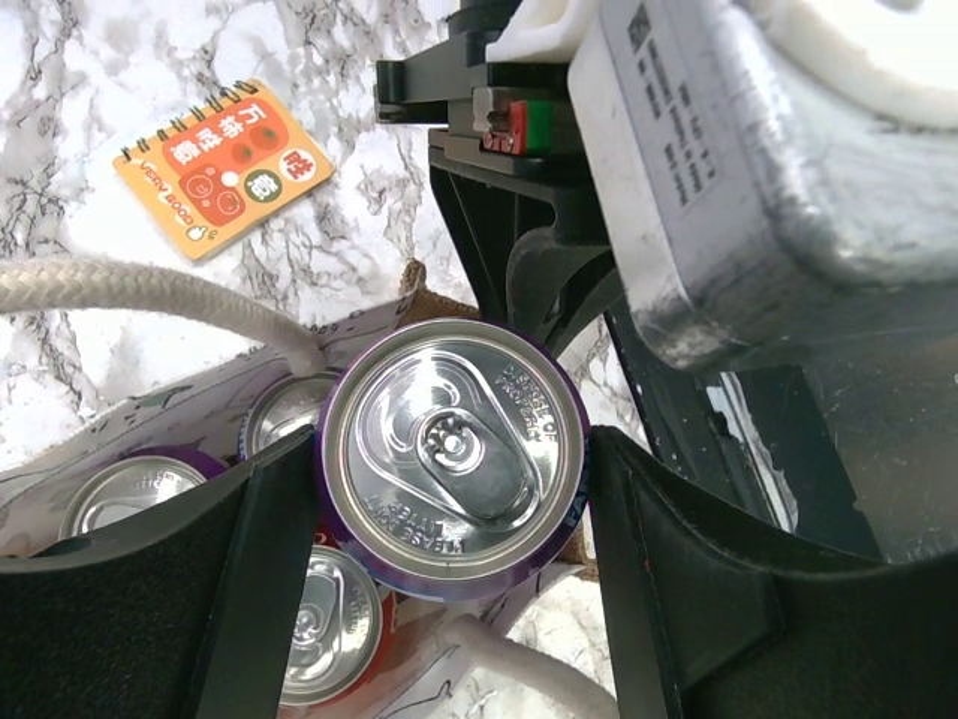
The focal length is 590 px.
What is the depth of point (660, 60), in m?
0.06
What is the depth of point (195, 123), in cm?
35.9
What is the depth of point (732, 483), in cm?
37.7
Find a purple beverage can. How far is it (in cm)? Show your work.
Location: (451, 448)
Opposite edges: (452, 319), (452, 599)
Apparent size = 599 - 319 = 280 px
Real size ≈ 5.8 cm
Depth = focal length * real size / apparent size = 590 * 5.8 / 280 = 12.2 cm
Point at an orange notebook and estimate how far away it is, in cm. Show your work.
Location: (214, 173)
Opposite edges: (151, 212), (293, 118)
Apparent size = sqrt((293 - 151)^2 + (212 - 118)^2) = 170 px
Real size ≈ 10.4 cm
Depth = focal length * real size / apparent size = 590 * 10.4 / 170 = 36.1 cm
